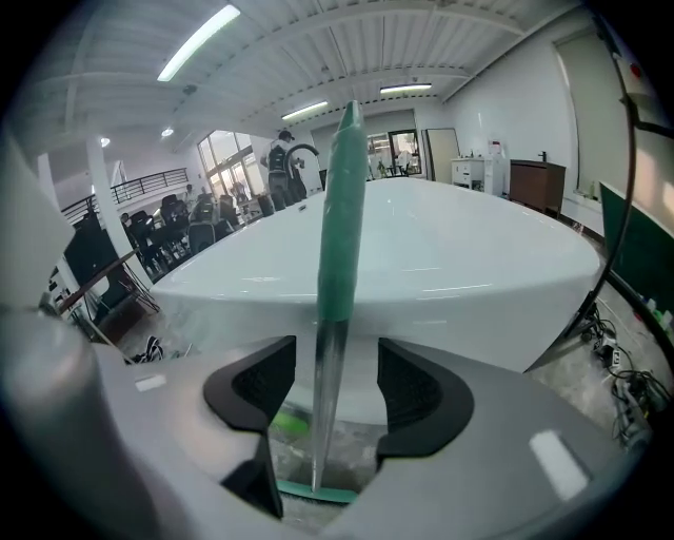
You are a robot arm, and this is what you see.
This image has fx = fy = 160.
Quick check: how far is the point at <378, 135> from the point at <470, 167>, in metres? 2.520 metres
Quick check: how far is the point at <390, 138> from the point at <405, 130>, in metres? 0.490 metres
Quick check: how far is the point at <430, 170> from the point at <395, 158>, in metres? 0.969 metres
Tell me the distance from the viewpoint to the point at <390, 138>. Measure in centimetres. 340.2 centimetres
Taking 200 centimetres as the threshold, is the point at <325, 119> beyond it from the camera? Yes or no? Yes
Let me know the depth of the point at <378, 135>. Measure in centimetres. 343.4 centimetres
